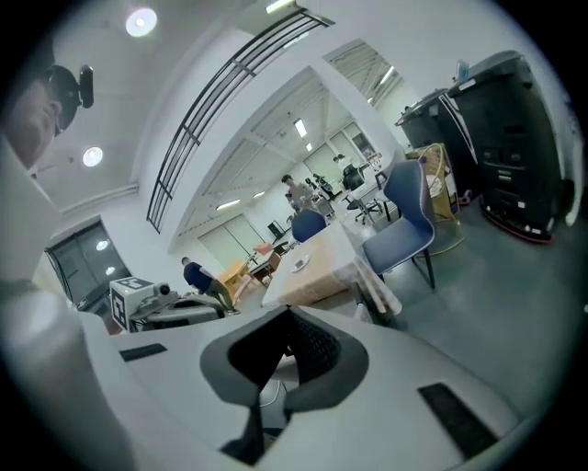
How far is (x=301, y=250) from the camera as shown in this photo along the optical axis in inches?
44.51

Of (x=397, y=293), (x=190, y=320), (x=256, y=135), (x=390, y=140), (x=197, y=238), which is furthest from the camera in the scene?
(x=197, y=238)

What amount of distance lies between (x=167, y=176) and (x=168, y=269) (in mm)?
2496

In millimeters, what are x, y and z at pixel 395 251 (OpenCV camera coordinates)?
(615, 80, 701)

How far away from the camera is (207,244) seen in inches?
182.56

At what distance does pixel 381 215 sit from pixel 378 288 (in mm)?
1813

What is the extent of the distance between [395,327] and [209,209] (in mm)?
5012

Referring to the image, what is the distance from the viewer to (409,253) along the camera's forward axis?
2.002 ft

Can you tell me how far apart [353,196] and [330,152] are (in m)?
4.28

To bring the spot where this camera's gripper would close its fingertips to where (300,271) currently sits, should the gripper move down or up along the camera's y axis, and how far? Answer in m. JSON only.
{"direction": "down", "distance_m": 0.153}

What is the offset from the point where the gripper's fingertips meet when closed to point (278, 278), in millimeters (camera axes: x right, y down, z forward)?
(-78, 234, 857)

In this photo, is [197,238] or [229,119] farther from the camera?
[197,238]

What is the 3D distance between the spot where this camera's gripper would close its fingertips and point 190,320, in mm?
118

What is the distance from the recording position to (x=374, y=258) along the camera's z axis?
31.20 inches

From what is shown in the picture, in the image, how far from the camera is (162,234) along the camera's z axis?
9.832 ft

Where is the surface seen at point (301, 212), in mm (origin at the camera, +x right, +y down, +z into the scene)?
(140, -318, 1748)

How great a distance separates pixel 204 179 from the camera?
2.17 meters

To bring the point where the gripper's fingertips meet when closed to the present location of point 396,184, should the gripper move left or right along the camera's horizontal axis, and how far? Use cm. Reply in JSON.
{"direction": "right", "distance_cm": 66.4}

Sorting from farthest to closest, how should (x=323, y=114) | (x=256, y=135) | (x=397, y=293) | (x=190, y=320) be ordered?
(x=323, y=114) → (x=256, y=135) → (x=397, y=293) → (x=190, y=320)

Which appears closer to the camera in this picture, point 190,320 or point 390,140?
point 190,320

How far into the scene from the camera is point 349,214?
3609mm

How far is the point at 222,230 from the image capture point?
554.2cm

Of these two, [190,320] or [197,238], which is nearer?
[190,320]

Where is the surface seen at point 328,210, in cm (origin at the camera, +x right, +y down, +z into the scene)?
(122.4, -90.2, 438.5)

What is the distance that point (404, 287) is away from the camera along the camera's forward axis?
2.808 ft

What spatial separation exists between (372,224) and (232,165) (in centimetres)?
316.6

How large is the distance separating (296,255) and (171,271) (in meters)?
4.05
